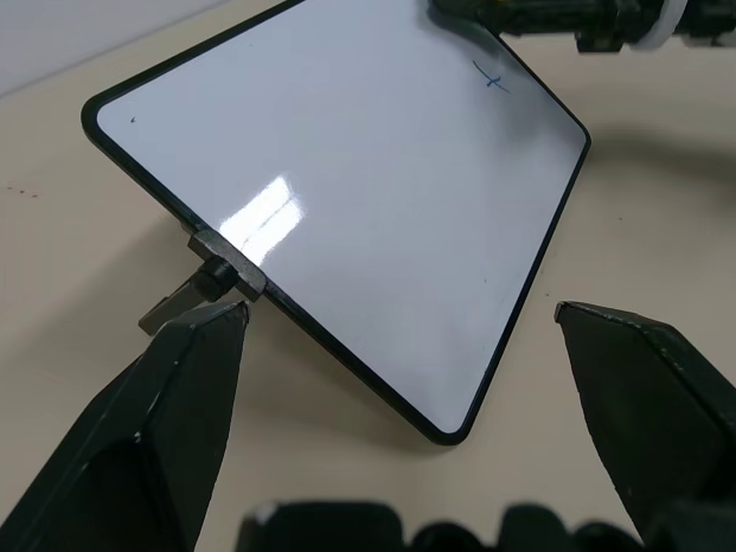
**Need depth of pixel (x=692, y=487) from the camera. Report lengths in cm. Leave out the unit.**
6.3

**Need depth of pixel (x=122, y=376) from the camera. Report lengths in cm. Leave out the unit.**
6.6

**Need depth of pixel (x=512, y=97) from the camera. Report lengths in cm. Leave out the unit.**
33.2

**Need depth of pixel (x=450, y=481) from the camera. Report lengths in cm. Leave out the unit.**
19.3

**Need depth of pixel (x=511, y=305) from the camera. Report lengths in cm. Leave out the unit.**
25.2

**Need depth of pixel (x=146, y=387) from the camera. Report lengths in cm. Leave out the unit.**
6.3

